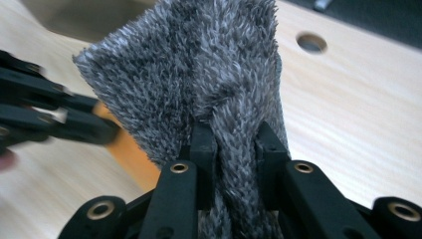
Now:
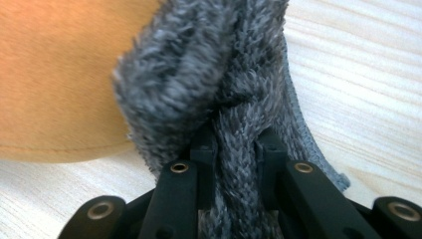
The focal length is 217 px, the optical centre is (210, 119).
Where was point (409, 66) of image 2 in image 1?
[360, 176]
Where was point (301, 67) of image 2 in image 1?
hidden
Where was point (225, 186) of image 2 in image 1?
moved
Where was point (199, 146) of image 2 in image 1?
on the gripper
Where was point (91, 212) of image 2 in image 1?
on the gripper
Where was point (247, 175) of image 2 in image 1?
moved
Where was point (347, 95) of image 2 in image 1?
hidden
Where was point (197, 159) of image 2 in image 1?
on the gripper
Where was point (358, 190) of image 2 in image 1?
out of view
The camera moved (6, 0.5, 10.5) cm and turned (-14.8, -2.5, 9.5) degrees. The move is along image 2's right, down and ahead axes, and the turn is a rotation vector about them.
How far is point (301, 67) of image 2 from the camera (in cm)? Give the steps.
Same point in image 1: hidden, so can't triangulate
Depth ≈ 13.7 cm
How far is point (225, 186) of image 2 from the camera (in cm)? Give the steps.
Same point in image 1: it moved, so can't triangulate
Depth ≈ 8.1 cm
